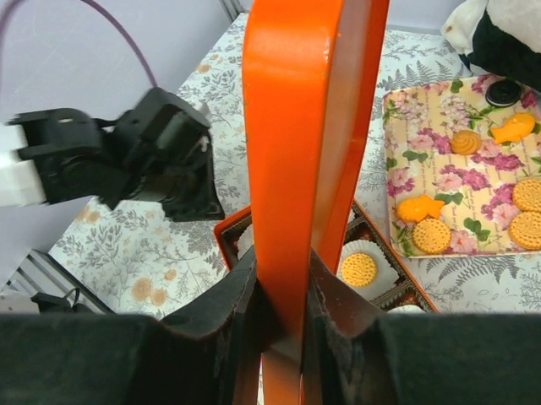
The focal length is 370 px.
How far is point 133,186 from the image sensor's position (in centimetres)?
38.2

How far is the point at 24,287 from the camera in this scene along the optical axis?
711 millimetres

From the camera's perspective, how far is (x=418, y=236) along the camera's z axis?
477 millimetres

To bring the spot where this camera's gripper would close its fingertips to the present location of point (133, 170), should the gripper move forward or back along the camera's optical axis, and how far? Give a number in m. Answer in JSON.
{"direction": "forward", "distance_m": 0.222}

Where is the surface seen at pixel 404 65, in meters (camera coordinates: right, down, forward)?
(0.239, -0.245, 0.643)

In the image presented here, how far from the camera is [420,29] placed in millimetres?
671

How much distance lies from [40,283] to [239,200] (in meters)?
0.42

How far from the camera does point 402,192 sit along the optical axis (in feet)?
1.72

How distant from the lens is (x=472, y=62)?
56.5cm

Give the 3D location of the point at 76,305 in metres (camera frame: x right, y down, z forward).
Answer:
(-0.325, 0.174, 0.619)

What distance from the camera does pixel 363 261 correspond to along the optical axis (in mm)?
490

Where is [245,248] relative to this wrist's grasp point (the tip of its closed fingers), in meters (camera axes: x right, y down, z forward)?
(-0.043, 0.051, 0.419)

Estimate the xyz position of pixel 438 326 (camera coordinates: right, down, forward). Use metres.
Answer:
(0.015, 0.011, 0.032)

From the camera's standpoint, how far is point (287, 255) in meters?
0.10

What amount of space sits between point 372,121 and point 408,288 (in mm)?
301

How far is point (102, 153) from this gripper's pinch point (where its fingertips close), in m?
0.25

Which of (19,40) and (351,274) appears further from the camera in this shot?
(19,40)

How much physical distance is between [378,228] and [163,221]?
15.19 inches

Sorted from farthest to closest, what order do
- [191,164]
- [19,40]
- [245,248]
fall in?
[19,40], [245,248], [191,164]

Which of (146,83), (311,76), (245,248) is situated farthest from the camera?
(146,83)

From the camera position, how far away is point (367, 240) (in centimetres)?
50.0

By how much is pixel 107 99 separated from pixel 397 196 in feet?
2.00

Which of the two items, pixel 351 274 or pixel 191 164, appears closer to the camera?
pixel 191 164

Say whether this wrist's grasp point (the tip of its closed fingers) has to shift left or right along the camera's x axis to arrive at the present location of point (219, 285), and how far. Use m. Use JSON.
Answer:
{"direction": "left", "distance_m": 0.018}

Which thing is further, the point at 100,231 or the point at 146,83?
the point at 146,83

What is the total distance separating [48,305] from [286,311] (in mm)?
491

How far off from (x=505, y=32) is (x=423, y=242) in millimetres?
285
